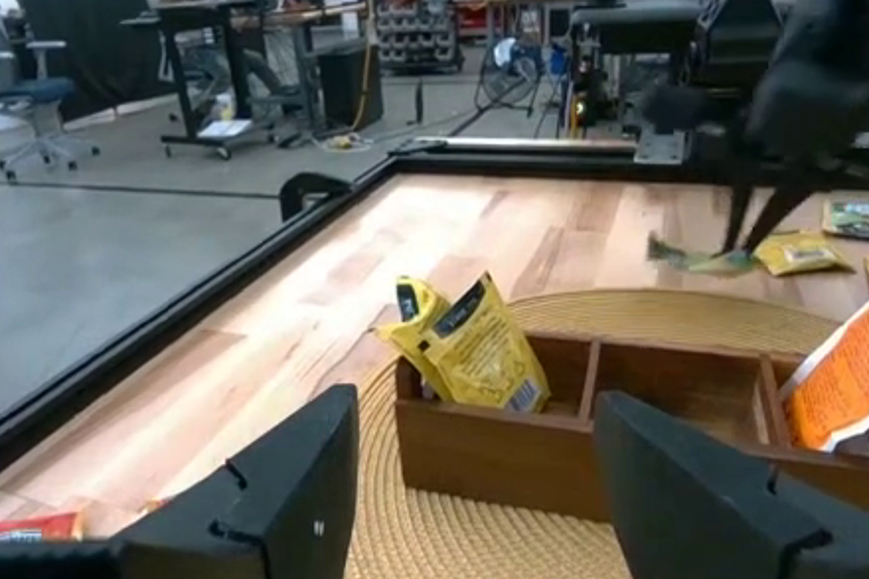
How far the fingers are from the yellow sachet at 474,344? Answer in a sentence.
Right now, the yellow sachet at 474,344 is 179 mm from the gripper tips.
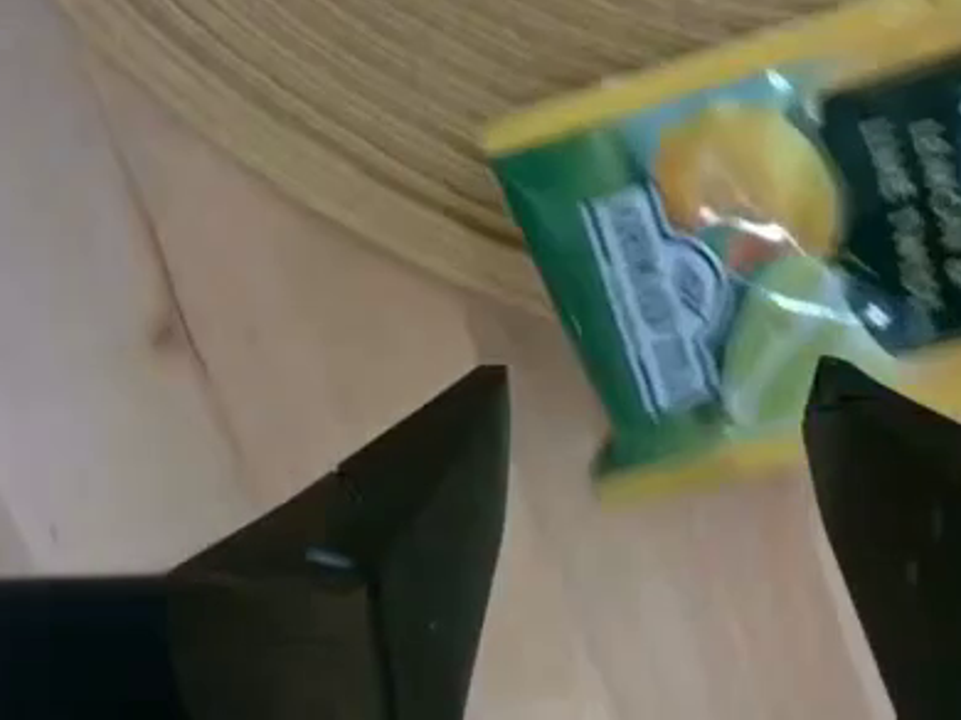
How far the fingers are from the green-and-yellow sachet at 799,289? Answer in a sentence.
Right now, the green-and-yellow sachet at 799,289 is 31 mm from the gripper tips.
